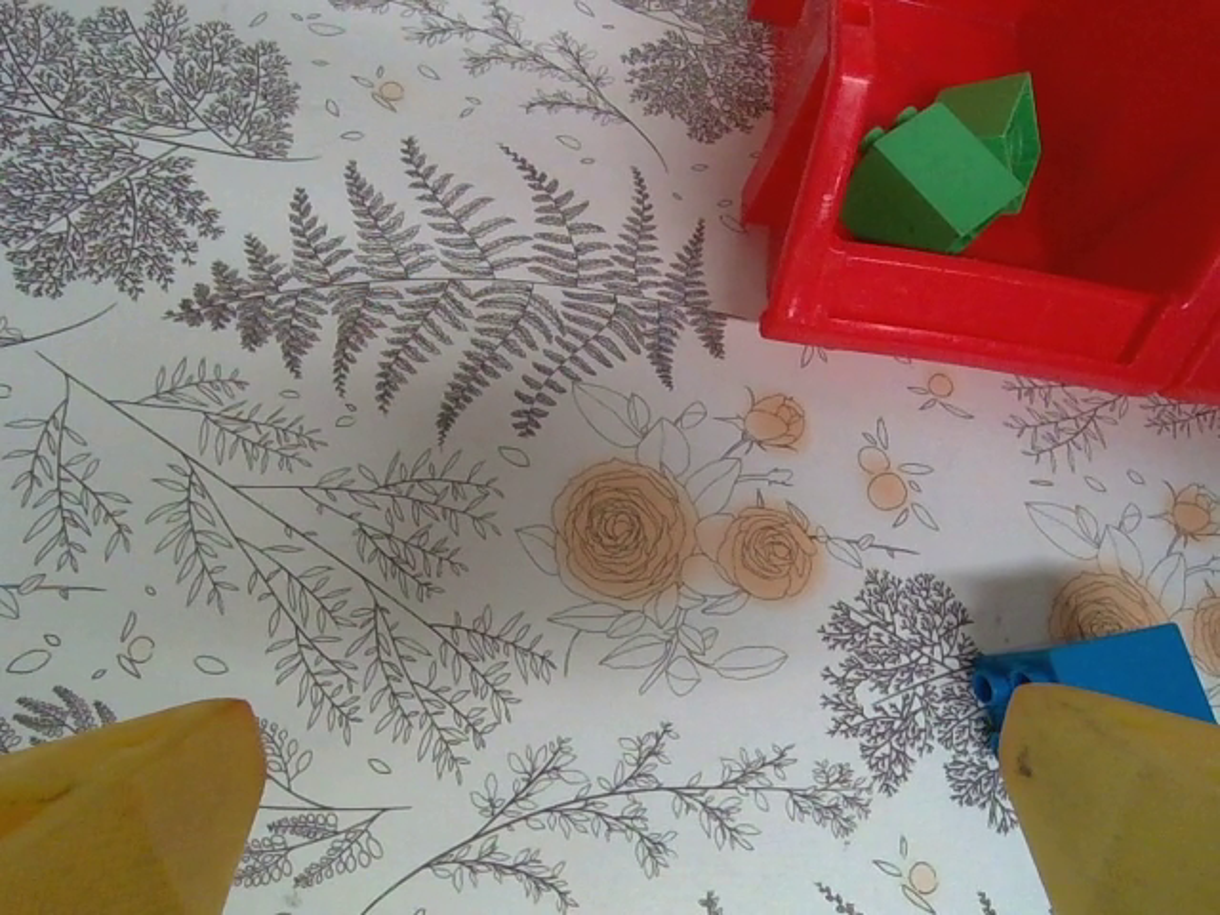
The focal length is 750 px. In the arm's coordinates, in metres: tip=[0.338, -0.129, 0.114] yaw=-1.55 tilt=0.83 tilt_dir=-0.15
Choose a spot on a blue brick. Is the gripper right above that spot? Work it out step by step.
Blue brick: pixel (1140, 666)
Spot straight below the gripper: (555, 737)
Error right in the image ≈ 0.140 m
Error up in the image ≈ 0.015 m
Image right, in the arm's axes = (cos(yaw), sin(yaw)) = (cos(-1.55), sin(-1.55)) = (0.021, -1.000)
Image up, in the arm's axes = (-sin(yaw), cos(yaw)) = (1.000, 0.021)
Move = error right × image right + error up × image up = 0.140 × (0.021, -1.000) + 0.015 × (1.000, 0.021) = (0.018, -0.140) m
Goal = tip + move = (0.338, -0.129) + (0.018, -0.140) = (0.356, -0.269) m
Distance to move = √(0.018² + (-0.140)²) = 0.141 m
Lined up (within 0.02 m)? 0.141 ≥ 0.02, so no
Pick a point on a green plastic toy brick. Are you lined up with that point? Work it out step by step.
Green plastic toy brick: pixel (997, 109)
Spot straight below the gripper: (555, 737)
Error right in the image ≈ 0.133 m
Error up in the image ≈ 0.185 m
Image right, in the arm's axes = (cos(yaw), sin(yaw)) = (cos(-1.55), sin(-1.55)) = (0.021, -1.000)
Image up, in the arm's axes = (-sin(yaw), cos(yaw)) = (1.000, 0.021)
Move = error right × image right + error up × image up = 0.133 × (0.021, -1.000) + 0.185 × (1.000, 0.021) = (0.188, -0.129) m
Goal = tip + move = (0.338, -0.129) + (0.188, -0.129) = (0.526, -0.258) m
Distance to move = √(0.188² + (-0.129)²) = 0.228 m
Lined up (within 0.02 m)? 0.228 ≥ 0.02, so no
